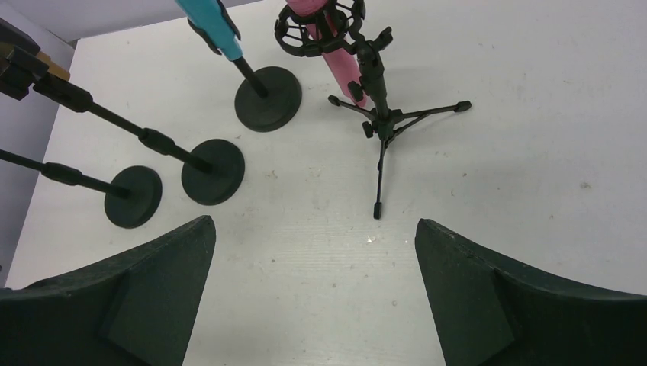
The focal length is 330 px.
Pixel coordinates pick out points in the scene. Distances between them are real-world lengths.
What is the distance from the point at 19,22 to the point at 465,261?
3.160ft

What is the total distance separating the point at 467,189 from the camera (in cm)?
42.1

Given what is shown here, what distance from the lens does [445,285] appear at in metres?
0.11

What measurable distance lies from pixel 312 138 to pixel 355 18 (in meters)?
0.21

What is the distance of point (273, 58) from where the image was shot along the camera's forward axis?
0.57 meters

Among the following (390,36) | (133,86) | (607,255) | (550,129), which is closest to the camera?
(390,36)

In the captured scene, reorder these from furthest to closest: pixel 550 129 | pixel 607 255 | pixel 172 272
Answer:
pixel 550 129 → pixel 607 255 → pixel 172 272

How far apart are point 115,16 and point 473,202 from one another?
2.560ft

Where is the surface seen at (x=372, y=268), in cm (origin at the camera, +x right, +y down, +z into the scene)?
(6.6, 11.1, 42.6)

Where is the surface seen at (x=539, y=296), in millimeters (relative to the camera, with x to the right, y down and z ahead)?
(44, 23, 66)

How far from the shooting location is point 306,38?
1.138 ft

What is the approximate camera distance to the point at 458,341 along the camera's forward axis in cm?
10.3

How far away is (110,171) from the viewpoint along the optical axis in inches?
23.93

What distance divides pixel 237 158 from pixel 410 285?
0.31 m

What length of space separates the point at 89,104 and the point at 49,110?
560 millimetres

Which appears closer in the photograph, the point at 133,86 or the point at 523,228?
the point at 523,228

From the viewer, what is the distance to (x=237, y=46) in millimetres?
377

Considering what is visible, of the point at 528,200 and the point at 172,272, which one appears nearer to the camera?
the point at 172,272

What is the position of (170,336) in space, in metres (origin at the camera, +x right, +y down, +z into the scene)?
(-0.048, 0.049, 0.105)

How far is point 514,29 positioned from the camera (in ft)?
1.52

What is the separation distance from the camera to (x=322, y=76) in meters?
0.53

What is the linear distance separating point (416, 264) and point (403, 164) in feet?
0.44

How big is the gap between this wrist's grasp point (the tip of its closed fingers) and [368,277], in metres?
0.30

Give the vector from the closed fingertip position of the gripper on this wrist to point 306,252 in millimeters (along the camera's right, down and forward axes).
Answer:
(-17, 78, 309)

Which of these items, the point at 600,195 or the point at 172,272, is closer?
the point at 172,272

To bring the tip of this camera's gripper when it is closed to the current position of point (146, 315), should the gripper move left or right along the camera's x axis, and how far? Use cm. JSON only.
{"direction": "left", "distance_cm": 4.5}

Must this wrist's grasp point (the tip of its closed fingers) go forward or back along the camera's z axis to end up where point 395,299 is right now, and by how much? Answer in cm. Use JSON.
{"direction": "forward", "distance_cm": 25.8}
